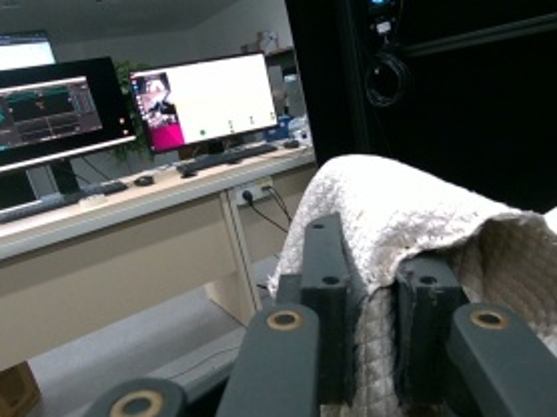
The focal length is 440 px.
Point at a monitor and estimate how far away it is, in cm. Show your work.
Pixel: (203, 101)
Opposite edges: (140, 113), (270, 90)
Apparent size = sqrt((270 - 140)^2 + (113 - 90)^2) = 132 px
Physical size ≈ 59.1 cm
Distance from the camera = focal length * physical size / apparent size = 440 * 59.1 / 132 = 197.0 cm
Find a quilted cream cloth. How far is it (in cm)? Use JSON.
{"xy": [409, 215], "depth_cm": 9.4}
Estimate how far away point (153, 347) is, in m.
2.020
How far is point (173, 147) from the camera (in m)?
1.957
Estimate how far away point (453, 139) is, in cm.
138.6
